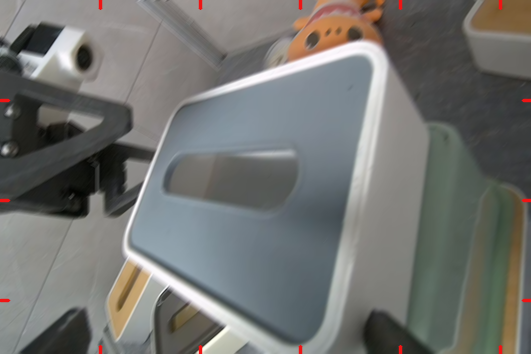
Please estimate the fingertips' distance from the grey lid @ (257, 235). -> 1.4 inches
